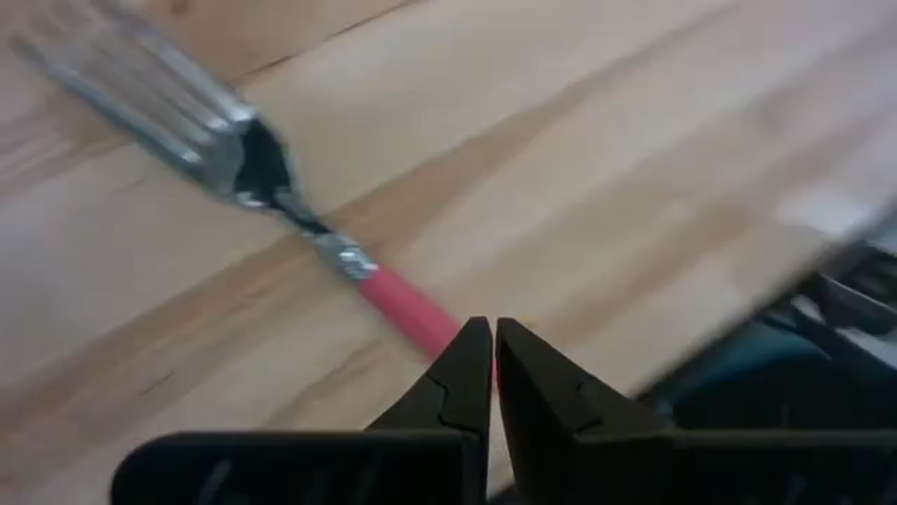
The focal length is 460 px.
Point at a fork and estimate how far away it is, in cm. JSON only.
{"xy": [94, 46], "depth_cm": 11.4}
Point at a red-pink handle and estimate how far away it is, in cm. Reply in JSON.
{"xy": [407, 306], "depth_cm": 18.3}
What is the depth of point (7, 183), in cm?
11.7
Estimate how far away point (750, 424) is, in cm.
28.1
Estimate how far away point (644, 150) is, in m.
0.214
